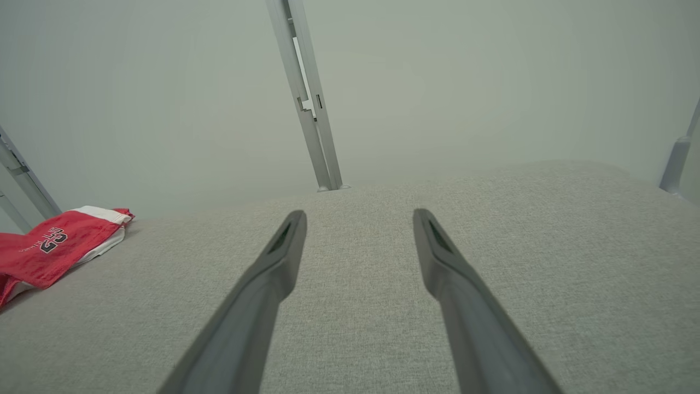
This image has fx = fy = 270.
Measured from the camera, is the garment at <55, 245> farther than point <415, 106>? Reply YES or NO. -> NO
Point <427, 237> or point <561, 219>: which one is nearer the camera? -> point <427, 237>
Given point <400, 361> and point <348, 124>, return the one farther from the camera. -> point <348, 124>
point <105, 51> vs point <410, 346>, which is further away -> point <105, 51>
